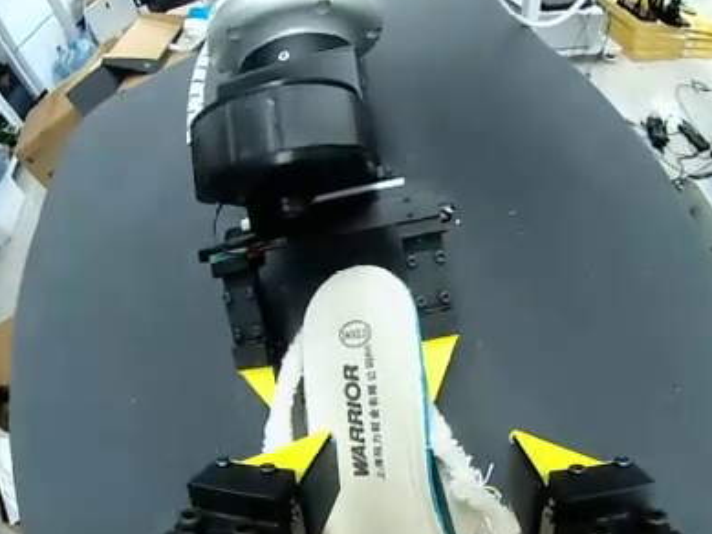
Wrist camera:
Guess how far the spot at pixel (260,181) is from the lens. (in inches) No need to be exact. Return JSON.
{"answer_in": 5}
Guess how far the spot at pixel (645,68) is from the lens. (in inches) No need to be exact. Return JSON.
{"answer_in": 55}
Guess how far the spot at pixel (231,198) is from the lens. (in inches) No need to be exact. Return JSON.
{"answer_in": 6}
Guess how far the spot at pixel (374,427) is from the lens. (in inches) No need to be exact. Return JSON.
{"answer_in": 6}
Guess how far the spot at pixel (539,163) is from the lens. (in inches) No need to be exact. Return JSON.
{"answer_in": 11}
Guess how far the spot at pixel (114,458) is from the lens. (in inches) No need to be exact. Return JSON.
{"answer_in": 9}
